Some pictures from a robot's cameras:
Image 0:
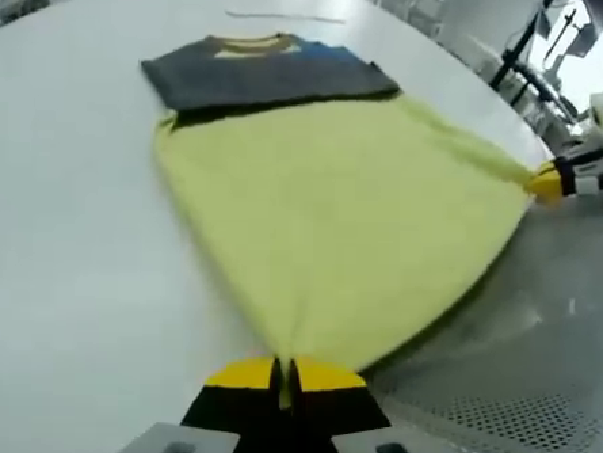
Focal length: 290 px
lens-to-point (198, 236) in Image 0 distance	0.181 meters
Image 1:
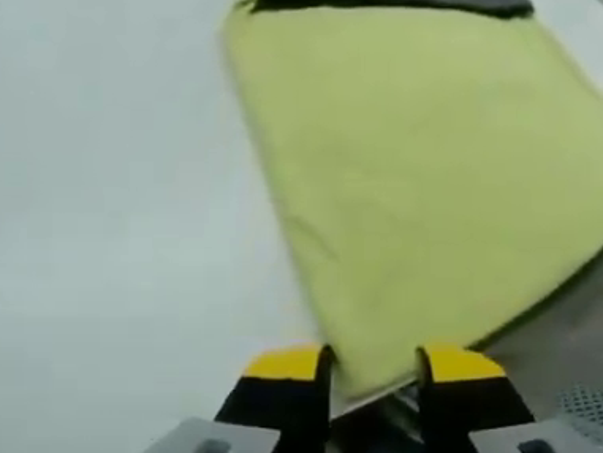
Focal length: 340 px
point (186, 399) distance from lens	0.113 meters
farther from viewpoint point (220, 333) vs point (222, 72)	point (222, 72)
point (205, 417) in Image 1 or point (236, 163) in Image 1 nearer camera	point (205, 417) in Image 1
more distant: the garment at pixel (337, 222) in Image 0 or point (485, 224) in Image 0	point (485, 224) in Image 0
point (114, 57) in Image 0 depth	0.291 meters
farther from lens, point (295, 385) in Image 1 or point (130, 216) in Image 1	point (130, 216) in Image 1
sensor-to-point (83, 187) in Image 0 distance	0.178 meters
